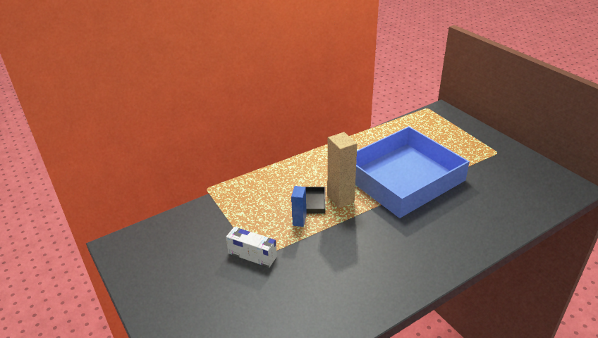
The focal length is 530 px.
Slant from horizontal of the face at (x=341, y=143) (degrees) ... 1°
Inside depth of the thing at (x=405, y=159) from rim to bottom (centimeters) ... 5.2 cm
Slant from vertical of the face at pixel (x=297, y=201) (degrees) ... 1°
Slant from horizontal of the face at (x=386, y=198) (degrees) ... 90°
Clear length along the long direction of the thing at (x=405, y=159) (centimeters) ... 20.7 cm
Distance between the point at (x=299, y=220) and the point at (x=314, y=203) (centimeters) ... 8.2 cm
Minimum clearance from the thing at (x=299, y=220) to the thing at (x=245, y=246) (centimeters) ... 9.2 cm
